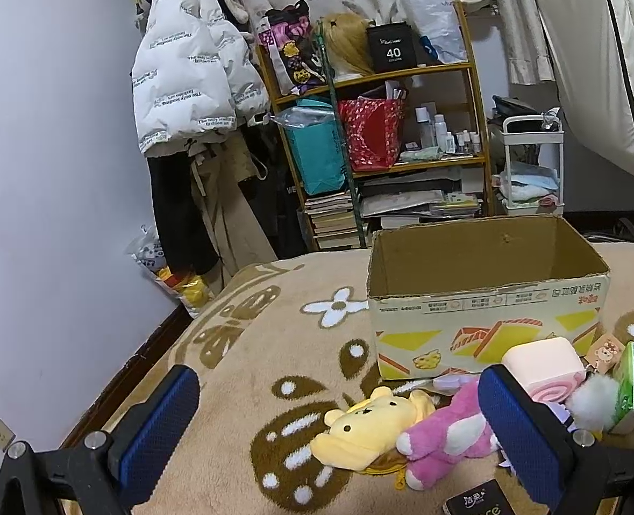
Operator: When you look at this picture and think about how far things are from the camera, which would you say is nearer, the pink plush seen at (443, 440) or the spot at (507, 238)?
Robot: the pink plush seen at (443, 440)
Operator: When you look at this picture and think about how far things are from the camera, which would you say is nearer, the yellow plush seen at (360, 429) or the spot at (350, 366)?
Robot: the yellow plush seen at (360, 429)
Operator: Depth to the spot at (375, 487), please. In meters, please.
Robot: 0.23 m
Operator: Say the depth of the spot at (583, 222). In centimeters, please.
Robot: 113 cm
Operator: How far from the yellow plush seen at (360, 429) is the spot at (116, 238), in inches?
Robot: 46 in
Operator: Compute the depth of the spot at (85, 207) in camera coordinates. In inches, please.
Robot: 38 in
